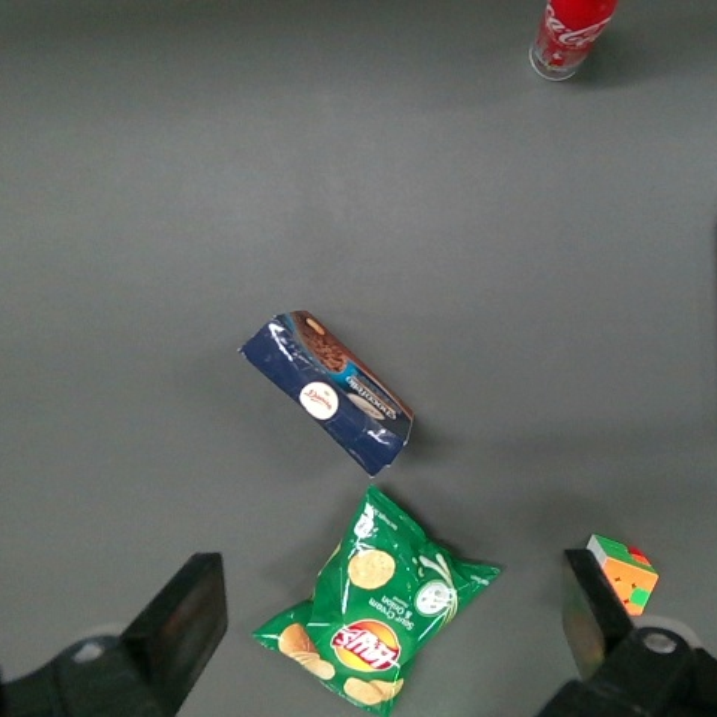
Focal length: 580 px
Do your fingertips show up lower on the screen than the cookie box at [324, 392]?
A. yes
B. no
A

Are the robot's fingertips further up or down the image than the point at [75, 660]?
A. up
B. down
A

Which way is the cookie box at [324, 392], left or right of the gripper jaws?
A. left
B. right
A

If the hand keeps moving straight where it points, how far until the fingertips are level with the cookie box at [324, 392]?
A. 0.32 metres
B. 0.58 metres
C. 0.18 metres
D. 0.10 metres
A

